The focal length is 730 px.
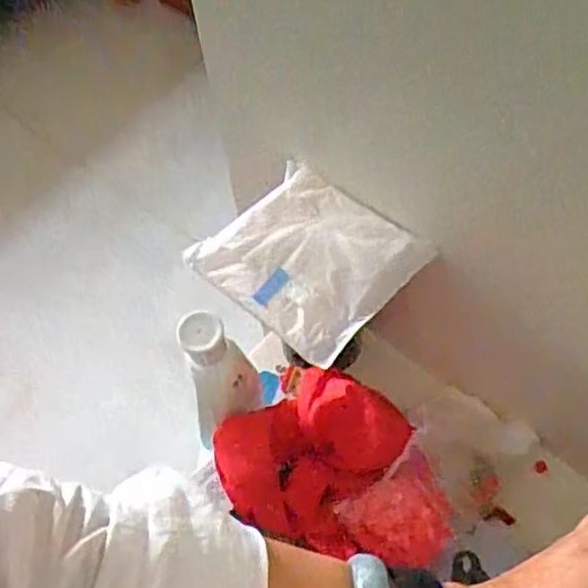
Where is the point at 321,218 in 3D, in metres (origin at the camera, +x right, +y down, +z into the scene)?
(0.018, -0.049, 0.486)

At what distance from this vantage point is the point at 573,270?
0.57 m

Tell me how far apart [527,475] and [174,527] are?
34.5 cm

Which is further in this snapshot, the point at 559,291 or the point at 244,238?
the point at 559,291

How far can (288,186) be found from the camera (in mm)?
503

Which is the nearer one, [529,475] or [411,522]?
[411,522]

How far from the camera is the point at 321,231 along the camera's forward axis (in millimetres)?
482

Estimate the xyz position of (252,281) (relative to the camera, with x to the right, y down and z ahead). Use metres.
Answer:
(-0.027, -0.007, 0.467)

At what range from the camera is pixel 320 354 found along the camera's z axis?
0.44 m

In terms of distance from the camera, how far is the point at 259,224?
479 millimetres

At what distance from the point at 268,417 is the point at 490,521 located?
0.18m

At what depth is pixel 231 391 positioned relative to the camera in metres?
0.50

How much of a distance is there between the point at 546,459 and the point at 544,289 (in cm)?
13.2

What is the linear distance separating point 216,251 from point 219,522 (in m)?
0.21

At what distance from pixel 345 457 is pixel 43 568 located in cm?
26.2

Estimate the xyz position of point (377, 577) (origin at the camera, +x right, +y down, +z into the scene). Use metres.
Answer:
(0.037, 0.126, 0.313)

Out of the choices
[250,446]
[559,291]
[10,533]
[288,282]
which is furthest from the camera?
[559,291]

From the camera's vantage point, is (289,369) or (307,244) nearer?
(307,244)

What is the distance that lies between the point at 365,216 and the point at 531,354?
18.6 centimetres

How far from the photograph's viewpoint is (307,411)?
503mm

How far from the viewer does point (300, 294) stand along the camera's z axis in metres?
0.45

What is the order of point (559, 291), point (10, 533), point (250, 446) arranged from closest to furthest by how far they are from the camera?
point (10, 533)
point (250, 446)
point (559, 291)

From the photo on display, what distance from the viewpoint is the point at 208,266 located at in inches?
18.57
